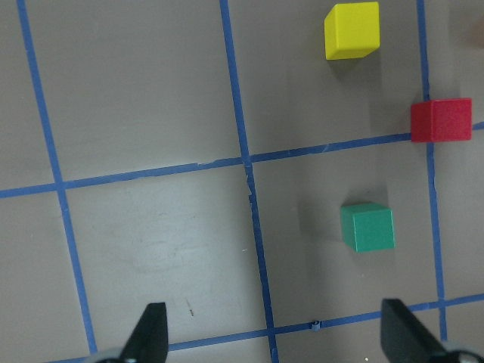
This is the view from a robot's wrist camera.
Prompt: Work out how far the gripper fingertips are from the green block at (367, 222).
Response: Something like 28.7 cm.

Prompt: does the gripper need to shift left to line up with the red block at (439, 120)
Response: Nope.

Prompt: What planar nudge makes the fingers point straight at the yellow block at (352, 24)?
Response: Slide 10.5 cm to the right and 20.5 cm up.

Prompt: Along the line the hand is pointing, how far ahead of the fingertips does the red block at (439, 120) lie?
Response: Approximately 26.0 cm.

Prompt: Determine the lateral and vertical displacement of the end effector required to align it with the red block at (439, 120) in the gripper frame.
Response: In the gripper frame, pointing the fingers straight at the red block at (439, 120) calls for a shift of 21.2 cm to the right and 10.1 cm up.

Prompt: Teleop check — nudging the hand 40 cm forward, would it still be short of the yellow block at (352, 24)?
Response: Nope.

